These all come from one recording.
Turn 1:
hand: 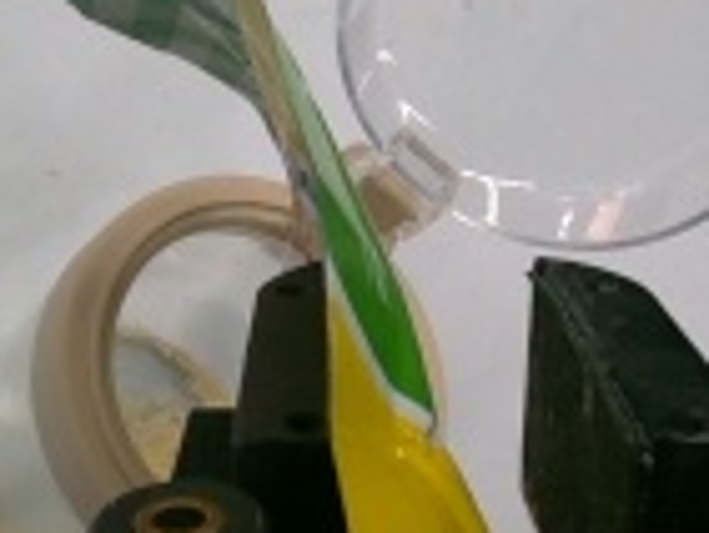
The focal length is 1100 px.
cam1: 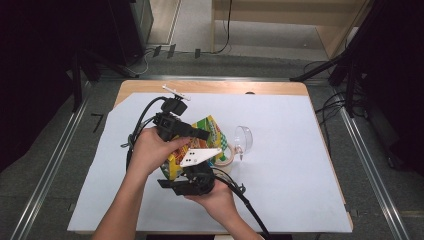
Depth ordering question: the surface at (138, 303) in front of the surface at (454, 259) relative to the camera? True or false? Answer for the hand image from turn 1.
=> true
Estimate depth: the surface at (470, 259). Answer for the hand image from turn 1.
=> Looks like 14.2 inches.
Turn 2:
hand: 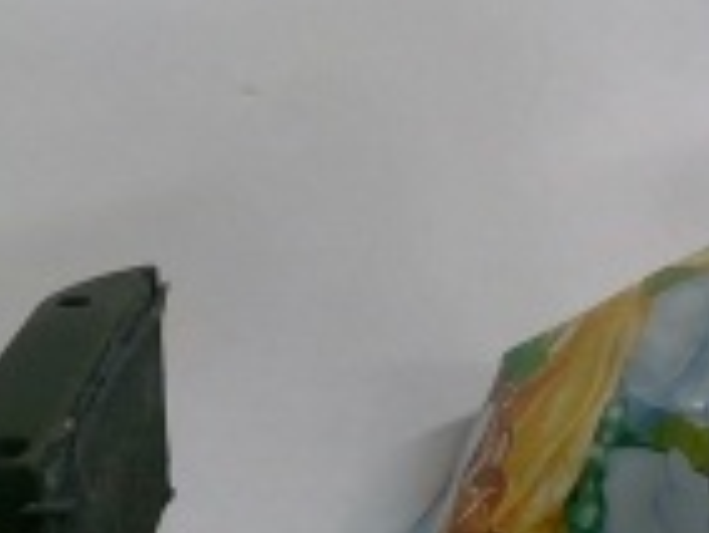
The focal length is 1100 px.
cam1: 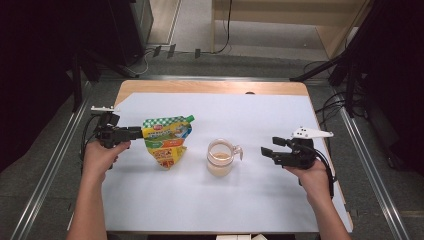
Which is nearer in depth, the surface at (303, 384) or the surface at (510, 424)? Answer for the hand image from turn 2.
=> The surface at (510, 424) is nearer.
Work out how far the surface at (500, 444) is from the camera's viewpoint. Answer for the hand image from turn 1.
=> Its depth is about 13.5 inches.
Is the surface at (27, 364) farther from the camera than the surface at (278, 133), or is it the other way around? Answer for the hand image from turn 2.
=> The surface at (278, 133) is the more distant one.
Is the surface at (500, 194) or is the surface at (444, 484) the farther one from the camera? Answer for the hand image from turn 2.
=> The surface at (500, 194) is deeper.
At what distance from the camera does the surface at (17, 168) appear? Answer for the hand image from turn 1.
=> Somewhere near 11.4 inches.
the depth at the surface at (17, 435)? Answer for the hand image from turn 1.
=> The camera is 10.4 inches from the surface at (17, 435).
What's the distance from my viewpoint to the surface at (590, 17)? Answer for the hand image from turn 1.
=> Approximately 7.5 inches.
